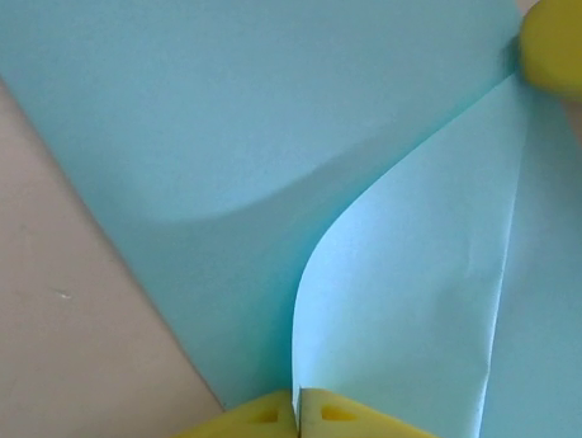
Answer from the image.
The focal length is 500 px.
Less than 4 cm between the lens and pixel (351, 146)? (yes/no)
No
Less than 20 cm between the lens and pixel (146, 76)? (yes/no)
Yes
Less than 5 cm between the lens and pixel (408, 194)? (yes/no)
No
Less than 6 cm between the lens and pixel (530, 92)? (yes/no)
No
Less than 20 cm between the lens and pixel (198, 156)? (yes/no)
Yes
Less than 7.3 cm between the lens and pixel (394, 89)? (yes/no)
No
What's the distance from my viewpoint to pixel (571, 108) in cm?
Around 11.6 cm
